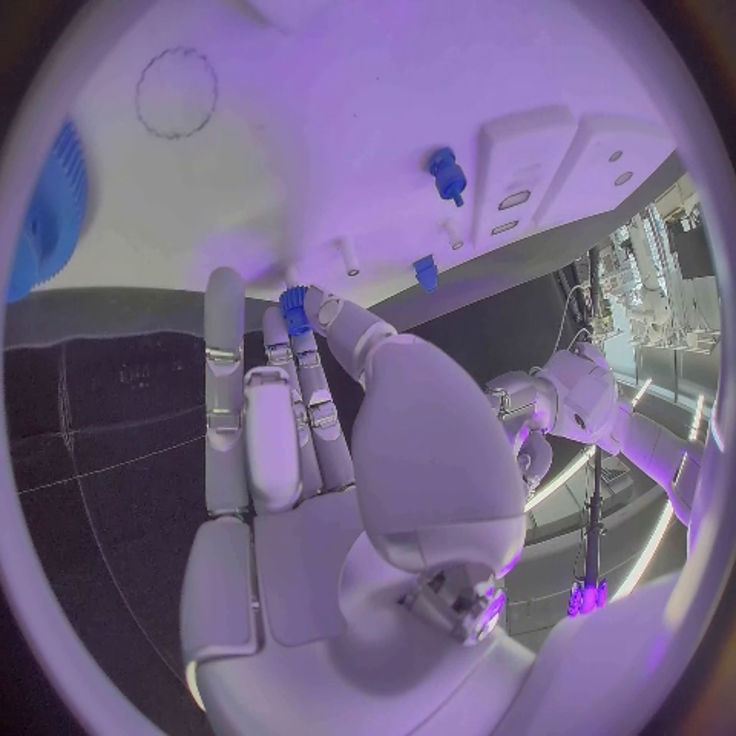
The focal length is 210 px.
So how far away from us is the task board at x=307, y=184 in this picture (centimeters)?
7.2 cm.
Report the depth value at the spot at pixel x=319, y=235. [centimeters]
10.8 cm.
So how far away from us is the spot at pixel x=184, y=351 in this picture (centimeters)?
47.8 cm.
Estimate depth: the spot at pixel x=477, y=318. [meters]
0.595 m.
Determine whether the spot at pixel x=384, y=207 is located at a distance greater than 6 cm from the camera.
Yep.
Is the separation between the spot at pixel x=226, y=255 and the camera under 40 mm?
Nope.
